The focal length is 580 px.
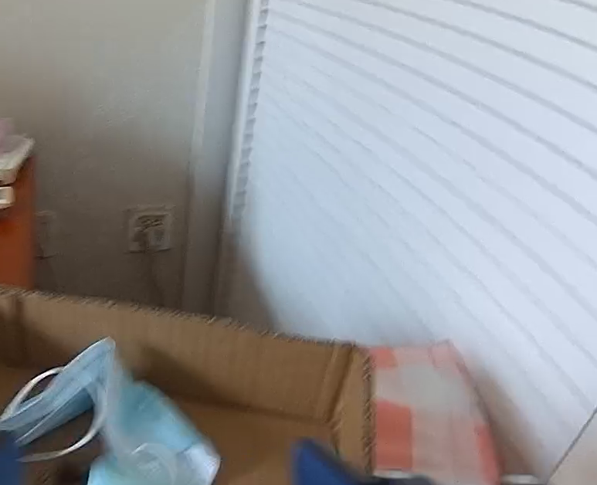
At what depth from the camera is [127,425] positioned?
0.942ft

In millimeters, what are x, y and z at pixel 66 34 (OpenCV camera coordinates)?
(-333, -326, 786)

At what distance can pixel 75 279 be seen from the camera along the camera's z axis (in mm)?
1005

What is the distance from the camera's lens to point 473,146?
439mm

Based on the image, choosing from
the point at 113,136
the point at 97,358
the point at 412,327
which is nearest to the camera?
the point at 97,358

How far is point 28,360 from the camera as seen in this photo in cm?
33.0

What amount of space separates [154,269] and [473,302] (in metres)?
0.732

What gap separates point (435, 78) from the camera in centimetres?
47.6

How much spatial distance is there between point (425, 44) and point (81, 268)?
757 millimetres

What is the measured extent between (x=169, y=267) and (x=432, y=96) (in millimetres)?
704

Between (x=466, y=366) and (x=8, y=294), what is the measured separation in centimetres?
34.7

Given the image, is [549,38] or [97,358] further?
[549,38]

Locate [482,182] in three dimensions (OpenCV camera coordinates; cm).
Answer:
(14.4, -4.8, 43.1)

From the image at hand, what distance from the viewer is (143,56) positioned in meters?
0.853

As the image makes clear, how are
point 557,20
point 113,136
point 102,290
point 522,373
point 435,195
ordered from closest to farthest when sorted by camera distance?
point 557,20, point 522,373, point 435,195, point 113,136, point 102,290

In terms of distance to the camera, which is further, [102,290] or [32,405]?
[102,290]

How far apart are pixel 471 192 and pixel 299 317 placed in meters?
0.376

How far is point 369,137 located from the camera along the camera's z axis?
583mm

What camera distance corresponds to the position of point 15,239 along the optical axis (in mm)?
589

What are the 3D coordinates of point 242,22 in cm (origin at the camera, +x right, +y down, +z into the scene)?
(-7.3, -34.6, 86.1)

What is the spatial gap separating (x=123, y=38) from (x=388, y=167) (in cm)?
50.3

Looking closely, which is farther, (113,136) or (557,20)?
(113,136)

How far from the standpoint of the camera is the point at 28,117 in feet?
2.703
